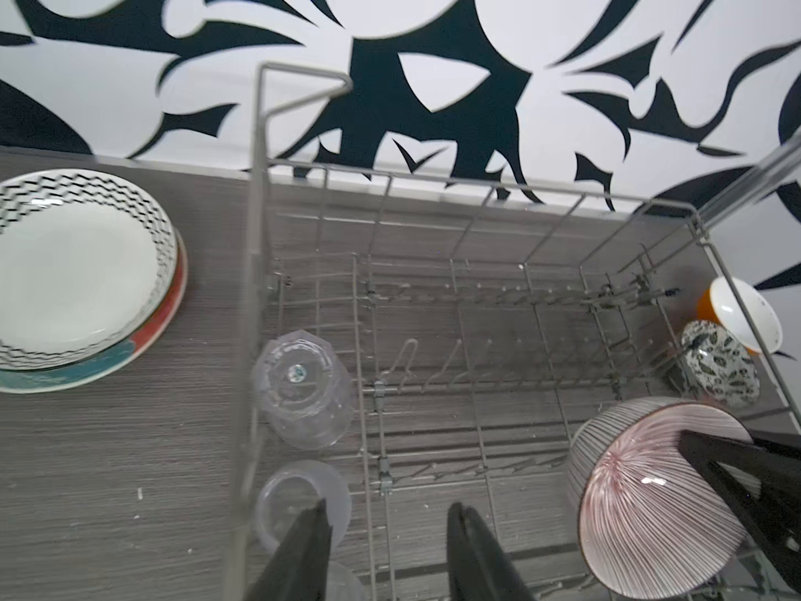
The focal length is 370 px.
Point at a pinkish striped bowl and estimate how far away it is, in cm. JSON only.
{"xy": [662, 533], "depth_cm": 24.1}
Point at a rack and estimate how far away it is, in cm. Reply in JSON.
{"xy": [499, 317], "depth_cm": 51.1}
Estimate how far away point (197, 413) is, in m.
0.378
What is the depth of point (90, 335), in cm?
36.2
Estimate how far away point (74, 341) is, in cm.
35.5
